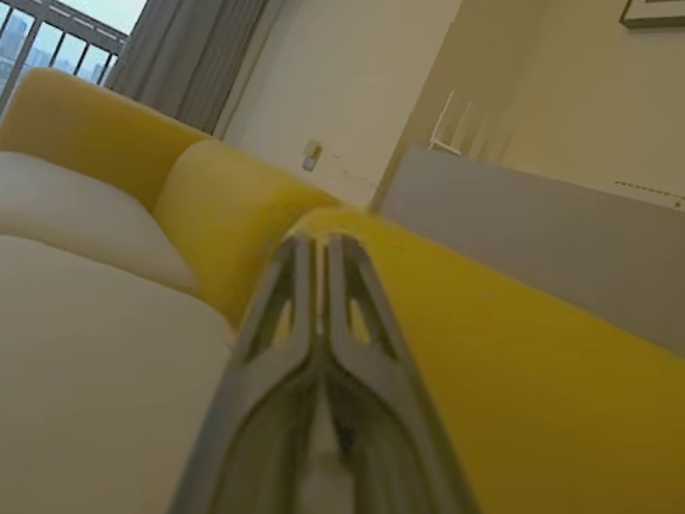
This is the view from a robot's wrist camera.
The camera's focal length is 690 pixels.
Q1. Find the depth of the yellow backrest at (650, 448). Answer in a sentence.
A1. The estimated depth of the yellow backrest at (650, 448) from the camera is 66.3 cm.

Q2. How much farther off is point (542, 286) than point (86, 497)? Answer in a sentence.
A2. The offset in depth of point (542, 286) relative to point (86, 497) is 65.0 cm.

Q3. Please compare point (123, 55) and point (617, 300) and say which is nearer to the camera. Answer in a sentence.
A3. Of point (123, 55) and point (617, 300), the shallower in depth is point (617, 300).

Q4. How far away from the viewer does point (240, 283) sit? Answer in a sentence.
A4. The z-distance from the camera to point (240, 283) is 158.2 cm.

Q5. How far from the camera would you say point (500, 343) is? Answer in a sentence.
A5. The camera is separated from point (500, 343) by 88.4 cm.

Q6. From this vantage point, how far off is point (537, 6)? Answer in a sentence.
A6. Measured from the camera, point (537, 6) is 198.9 cm away.

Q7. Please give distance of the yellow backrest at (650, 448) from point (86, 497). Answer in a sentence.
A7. The distance separating the yellow backrest at (650, 448) and point (86, 497) is roughly 51.5 cm.

